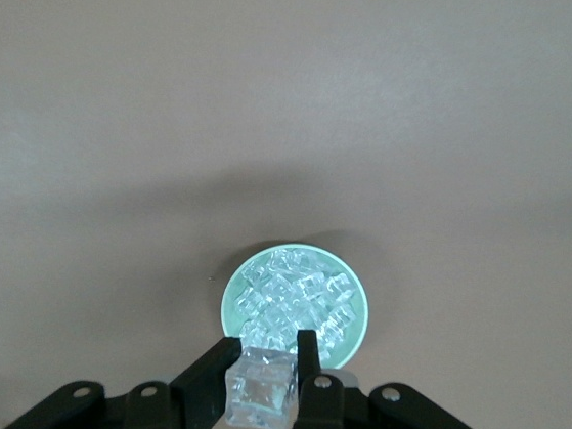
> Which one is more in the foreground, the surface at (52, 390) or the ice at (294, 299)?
The ice at (294, 299).
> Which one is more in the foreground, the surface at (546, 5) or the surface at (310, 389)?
The surface at (310, 389).
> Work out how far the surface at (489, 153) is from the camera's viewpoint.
Around 375 mm.
